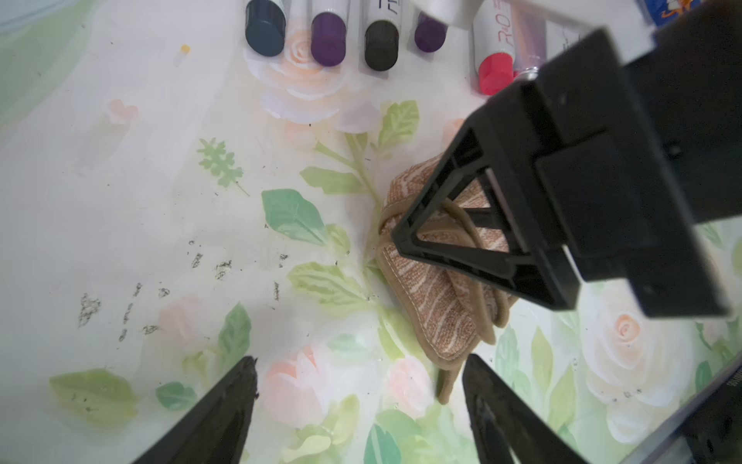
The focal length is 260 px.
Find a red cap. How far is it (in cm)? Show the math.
Position in the image: (496, 68)
Endpoints: (478, 74), (512, 73)
Size in the image = √((512 − 478)² + (74 − 73)²) = 34 px
Actual size ≈ 2.8 cm
Distance from the camera = focal length × actual size ÷ size in the image = 260 × 2.8 ÷ 34 = 21.4 cm
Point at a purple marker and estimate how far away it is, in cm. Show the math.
Position in the image: (429, 44)
Endpoints: (415, 30), (445, 37)
Size in the image = √((445 − 415)² + (37 − 30)²) = 31 px
Actual size ≈ 2.6 cm
Distance from the camera = focal length × actual size ÷ size in the image = 260 × 2.6 ÷ 31 = 21.8 cm
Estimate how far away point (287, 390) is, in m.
0.159
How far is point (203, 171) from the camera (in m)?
0.169
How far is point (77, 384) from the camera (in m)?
0.138
